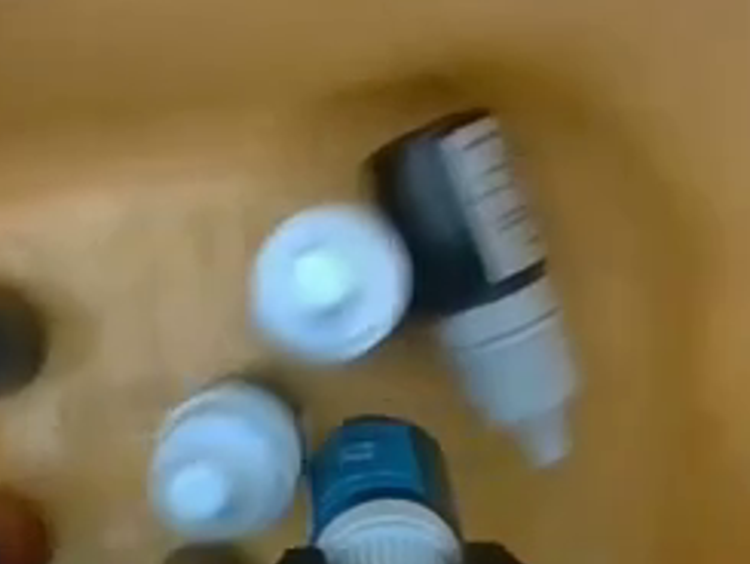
In a horizontally flipped copy of this photo, which side would the white-capped bottle @ column 221, row 488 be on compared with the blue-capped bottle @ column 387, row 516, right or left?
Right.
To line the white-capped bottle @ column 221, row 488 up vertically with the blue-capped bottle @ column 387, row 516 in the picture, must the white-capped bottle @ column 221, row 488 slide to the right?
Yes.
